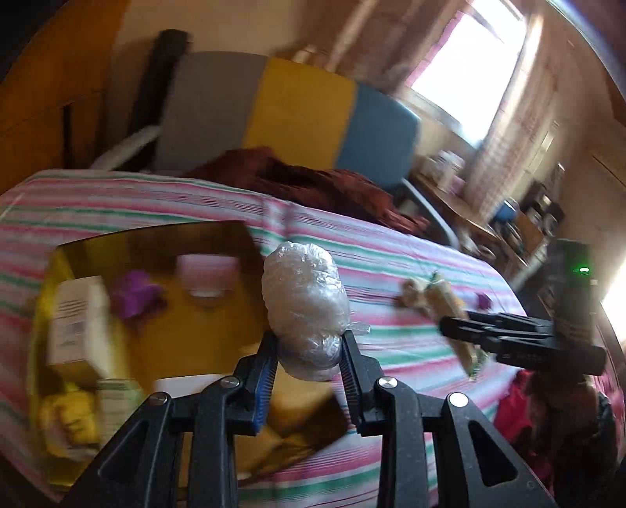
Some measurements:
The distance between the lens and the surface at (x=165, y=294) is 25.2 cm.
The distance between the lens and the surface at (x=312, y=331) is 10.5 cm.
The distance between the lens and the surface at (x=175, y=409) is 6.4 cm.
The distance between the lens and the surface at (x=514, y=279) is 166.3 cm.
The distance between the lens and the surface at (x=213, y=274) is 26.0 cm.
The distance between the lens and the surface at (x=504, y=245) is 140.9 cm.
